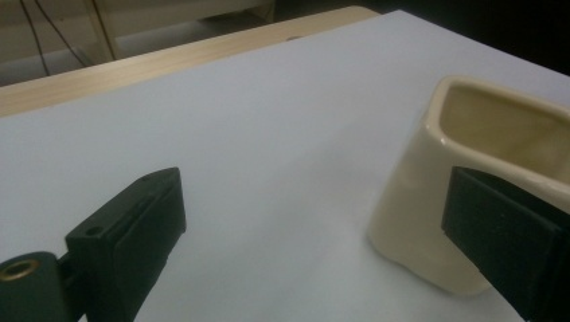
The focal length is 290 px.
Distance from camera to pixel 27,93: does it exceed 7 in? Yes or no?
yes

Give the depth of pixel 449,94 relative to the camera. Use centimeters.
about 17.5 cm

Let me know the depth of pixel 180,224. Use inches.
about 3.5 in

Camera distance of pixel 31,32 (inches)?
about 41.0 in

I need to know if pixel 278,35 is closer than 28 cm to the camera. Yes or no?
no

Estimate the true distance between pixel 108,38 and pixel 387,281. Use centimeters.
about 147.6 cm

